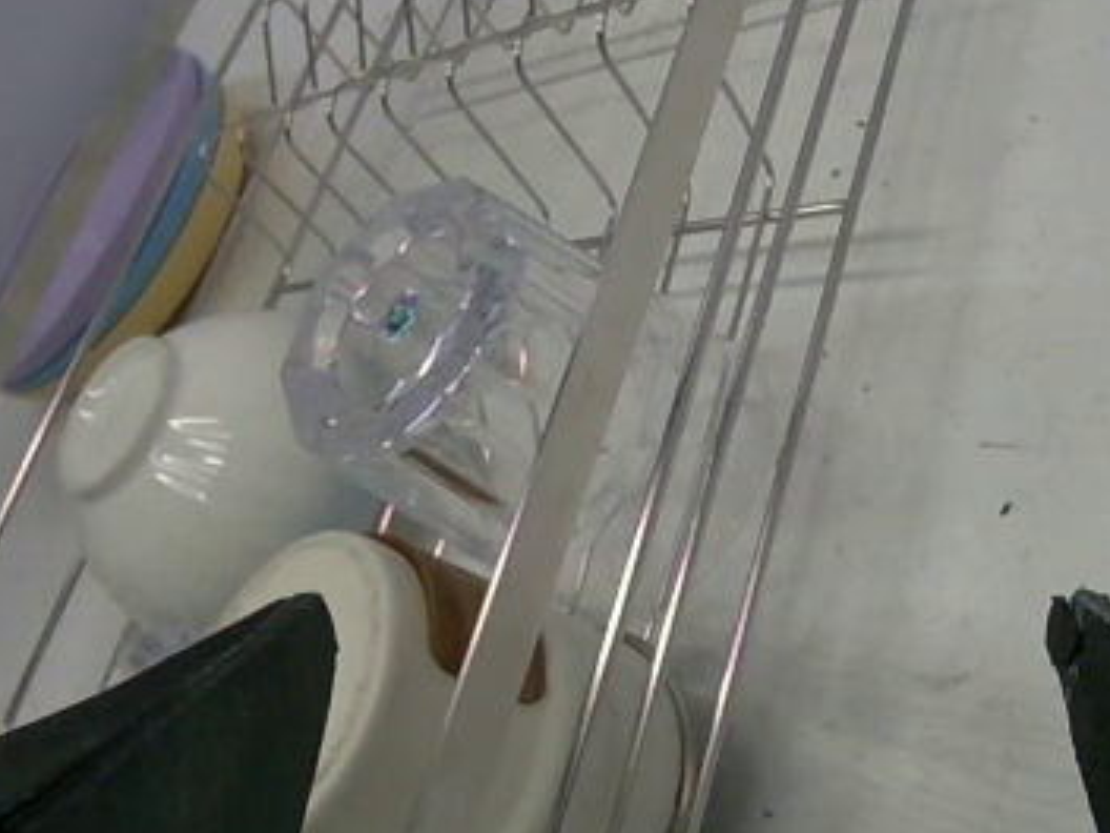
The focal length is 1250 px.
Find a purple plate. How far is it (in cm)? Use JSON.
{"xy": [93, 285], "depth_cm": 56.5}
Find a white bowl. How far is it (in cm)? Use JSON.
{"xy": [184, 474], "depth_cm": 36.3}
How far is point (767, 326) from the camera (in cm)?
36.1
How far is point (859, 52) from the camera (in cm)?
39.1
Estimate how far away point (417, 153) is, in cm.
53.2
